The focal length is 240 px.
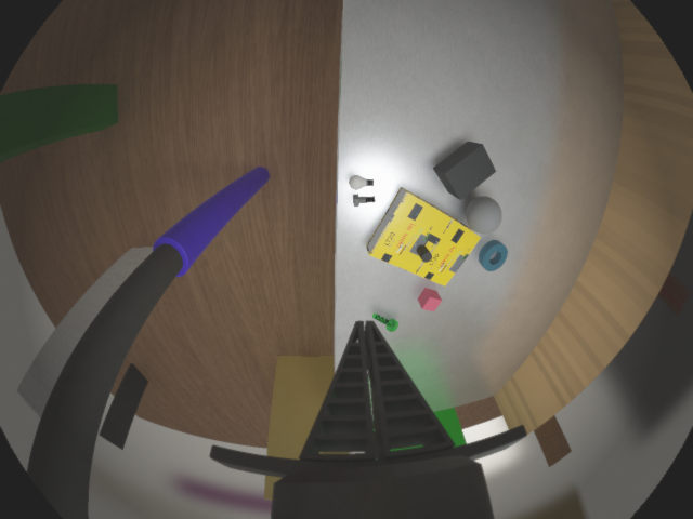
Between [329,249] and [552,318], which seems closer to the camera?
[552,318]

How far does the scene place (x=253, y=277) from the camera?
4.246 ft

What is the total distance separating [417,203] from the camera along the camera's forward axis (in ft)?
1.147

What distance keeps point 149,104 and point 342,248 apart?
4.173ft

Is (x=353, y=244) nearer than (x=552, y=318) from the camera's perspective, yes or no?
Yes

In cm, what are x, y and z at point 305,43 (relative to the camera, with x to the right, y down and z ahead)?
(-17.2, -91.4, 71.0)

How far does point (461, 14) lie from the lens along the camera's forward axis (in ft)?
0.674

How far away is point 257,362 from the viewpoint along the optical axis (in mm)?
1722

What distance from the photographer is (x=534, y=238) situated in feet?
1.437

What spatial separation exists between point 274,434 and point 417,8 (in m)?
1.799

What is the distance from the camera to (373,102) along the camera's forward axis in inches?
11.58

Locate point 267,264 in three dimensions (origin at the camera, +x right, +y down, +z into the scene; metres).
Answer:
(-0.428, 0.027, 1.257)

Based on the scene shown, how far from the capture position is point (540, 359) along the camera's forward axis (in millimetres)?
668

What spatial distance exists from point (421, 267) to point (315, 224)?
82.3 cm

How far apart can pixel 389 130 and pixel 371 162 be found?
2.28 inches

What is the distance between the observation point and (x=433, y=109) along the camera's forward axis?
30.1cm

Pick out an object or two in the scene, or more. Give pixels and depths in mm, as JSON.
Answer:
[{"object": "book", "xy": [417, 230], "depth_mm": 374}, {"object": "cap", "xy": [423, 253], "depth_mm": 367}, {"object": "block", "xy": [465, 169], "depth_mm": 310}, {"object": "bolt", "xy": [362, 200], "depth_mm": 359}, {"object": "cube", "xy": [429, 300], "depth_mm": 455}, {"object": "ball", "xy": [483, 214], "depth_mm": 337}]

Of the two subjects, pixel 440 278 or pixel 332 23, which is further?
pixel 332 23
